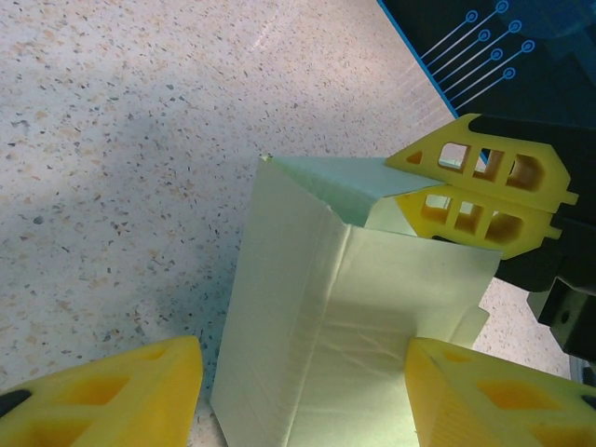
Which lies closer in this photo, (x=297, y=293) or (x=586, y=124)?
(x=297, y=293)

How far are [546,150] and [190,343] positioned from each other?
116 millimetres

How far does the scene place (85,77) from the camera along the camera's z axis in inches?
6.98

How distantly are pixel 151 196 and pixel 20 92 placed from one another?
0.068 m

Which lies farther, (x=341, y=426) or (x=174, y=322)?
(x=174, y=322)

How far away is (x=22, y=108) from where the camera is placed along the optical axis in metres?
0.151

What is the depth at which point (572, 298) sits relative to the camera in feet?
0.448

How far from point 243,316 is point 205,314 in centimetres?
5.2

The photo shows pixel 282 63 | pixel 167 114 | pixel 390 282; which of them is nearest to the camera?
pixel 390 282

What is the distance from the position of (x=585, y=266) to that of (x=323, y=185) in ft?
0.269

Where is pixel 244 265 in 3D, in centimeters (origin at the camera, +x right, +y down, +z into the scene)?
(-1.8, 1.4, 12.0)

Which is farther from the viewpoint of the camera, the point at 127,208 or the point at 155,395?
the point at 127,208

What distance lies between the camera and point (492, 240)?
123 millimetres

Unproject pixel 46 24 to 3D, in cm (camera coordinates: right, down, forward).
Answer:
(-12.3, -9.7, 17.6)

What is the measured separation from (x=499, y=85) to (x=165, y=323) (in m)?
0.655

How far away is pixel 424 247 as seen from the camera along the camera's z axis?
9.2cm

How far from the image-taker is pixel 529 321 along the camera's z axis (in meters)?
0.422

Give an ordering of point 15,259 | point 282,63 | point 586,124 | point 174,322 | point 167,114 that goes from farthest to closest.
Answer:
1. point 586,124
2. point 282,63
3. point 167,114
4. point 174,322
5. point 15,259

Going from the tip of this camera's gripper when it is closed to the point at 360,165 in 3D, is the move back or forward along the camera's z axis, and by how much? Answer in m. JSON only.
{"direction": "forward", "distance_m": 0.036}

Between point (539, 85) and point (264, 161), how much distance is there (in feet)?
2.103

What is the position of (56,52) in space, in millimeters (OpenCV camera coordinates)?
(-116, -82, 173)

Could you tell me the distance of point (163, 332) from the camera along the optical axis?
0.150 metres

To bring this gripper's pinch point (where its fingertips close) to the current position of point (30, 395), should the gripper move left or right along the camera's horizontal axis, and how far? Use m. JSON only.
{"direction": "left", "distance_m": 0.048}

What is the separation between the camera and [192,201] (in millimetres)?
187

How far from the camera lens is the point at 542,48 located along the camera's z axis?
55.5 centimetres

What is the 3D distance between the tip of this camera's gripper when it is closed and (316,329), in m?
0.009

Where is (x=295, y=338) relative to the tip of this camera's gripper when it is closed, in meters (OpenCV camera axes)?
(-0.002, -0.004, 0.001)
